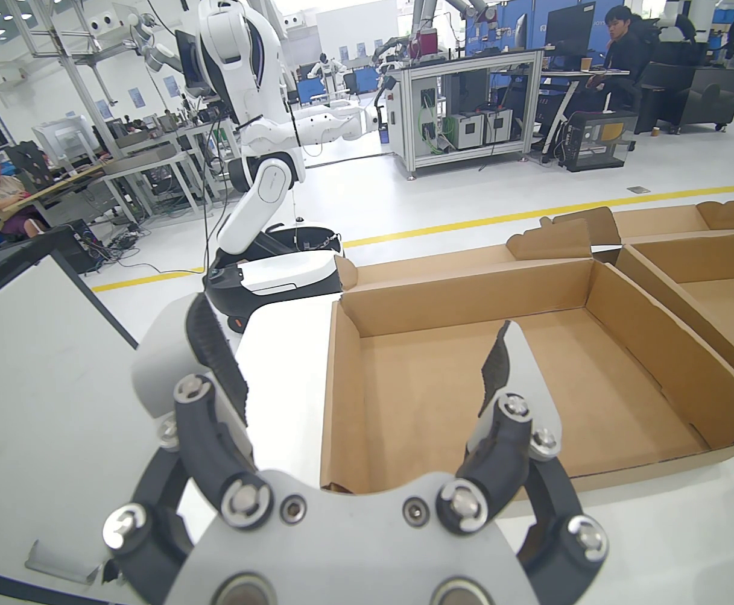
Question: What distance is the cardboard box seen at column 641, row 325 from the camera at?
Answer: 28.7 centimeters.

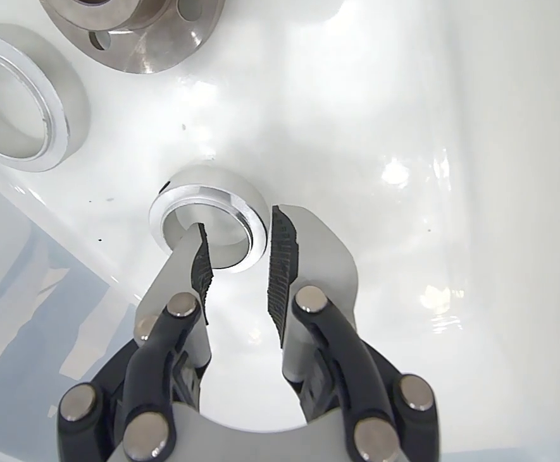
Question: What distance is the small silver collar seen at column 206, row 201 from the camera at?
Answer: 11.3 centimeters.

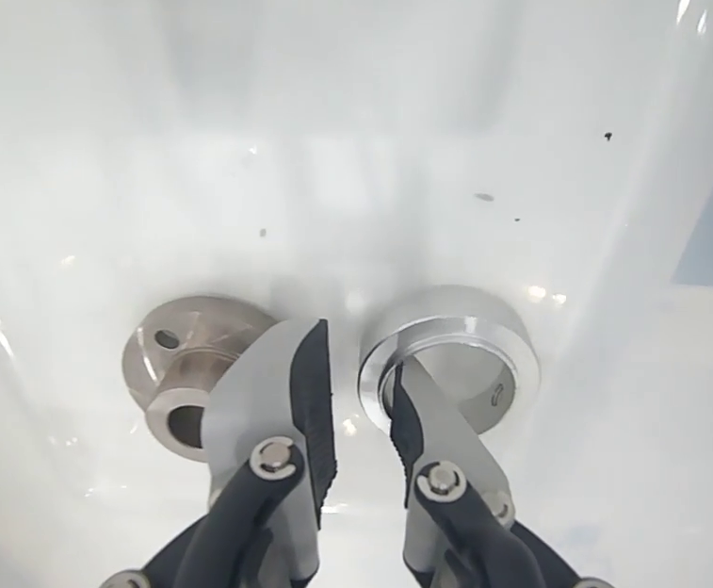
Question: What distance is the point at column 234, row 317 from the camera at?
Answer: 12.2 centimeters.

